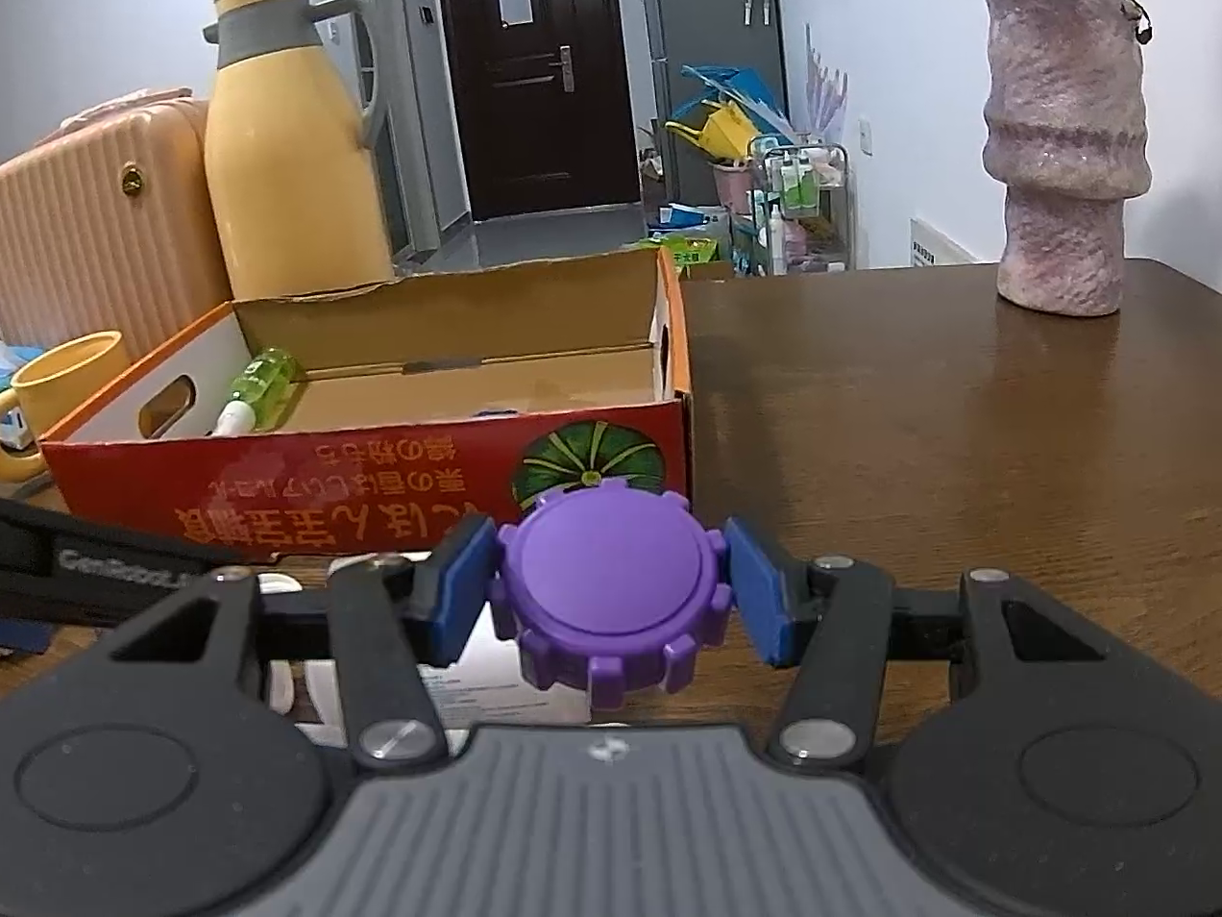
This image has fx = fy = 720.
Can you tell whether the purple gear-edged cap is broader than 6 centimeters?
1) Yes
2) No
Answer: 2)
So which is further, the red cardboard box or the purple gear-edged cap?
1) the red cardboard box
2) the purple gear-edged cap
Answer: 1)
